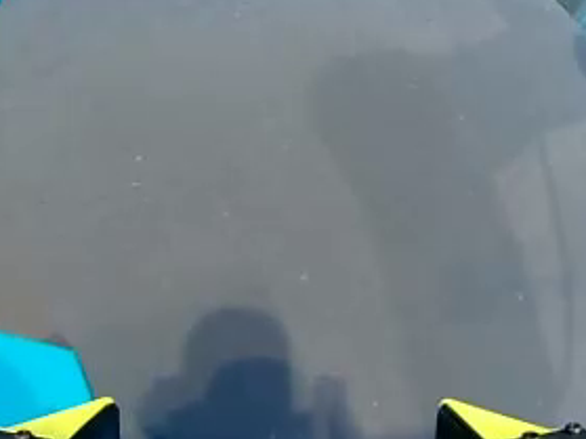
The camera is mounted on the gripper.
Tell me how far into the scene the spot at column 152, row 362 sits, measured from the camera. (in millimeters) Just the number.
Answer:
276
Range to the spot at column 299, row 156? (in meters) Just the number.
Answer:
0.340
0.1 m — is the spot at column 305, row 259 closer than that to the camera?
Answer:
no
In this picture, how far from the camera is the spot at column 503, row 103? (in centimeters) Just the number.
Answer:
38.1
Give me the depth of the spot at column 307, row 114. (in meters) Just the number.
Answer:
0.355
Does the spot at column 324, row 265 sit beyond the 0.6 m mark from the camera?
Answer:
no
